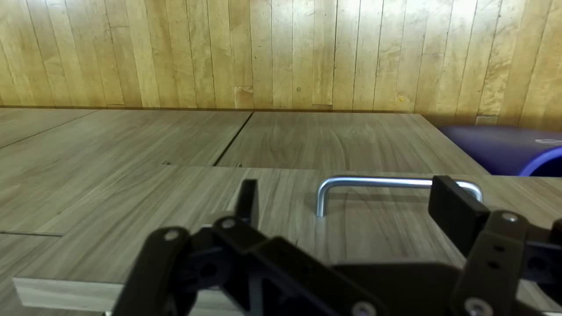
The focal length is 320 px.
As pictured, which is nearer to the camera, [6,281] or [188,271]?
[188,271]

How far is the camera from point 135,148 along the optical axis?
23.42 inches

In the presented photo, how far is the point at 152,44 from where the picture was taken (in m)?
0.909

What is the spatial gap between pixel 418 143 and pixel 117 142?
0.587 m

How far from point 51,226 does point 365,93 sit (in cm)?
78.9

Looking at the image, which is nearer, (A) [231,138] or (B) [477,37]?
(A) [231,138]

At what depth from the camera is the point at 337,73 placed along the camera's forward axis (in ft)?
2.963

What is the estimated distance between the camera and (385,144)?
2.058ft

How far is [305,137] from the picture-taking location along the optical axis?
2.158 ft

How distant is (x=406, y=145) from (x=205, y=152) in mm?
383

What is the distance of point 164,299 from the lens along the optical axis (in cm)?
8.4

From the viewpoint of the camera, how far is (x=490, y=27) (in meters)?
0.832

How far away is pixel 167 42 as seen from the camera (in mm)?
904

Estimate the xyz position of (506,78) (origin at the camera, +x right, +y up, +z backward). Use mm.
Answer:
(602, 216, -872)

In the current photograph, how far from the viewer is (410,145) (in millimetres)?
626

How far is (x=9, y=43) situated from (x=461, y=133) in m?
1.264

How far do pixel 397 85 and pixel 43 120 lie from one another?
35.82 inches

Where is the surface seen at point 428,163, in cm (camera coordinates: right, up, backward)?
(24.8, -0.9, -55.0)

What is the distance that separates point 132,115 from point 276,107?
0.386 metres

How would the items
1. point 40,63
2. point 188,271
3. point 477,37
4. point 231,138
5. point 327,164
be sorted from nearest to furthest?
point 188,271 < point 327,164 < point 231,138 < point 477,37 < point 40,63

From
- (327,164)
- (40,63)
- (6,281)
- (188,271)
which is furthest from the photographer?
(40,63)

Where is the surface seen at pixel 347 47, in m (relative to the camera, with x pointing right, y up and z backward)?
(0.174, 0.303, -0.878)

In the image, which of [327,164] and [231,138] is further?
[231,138]
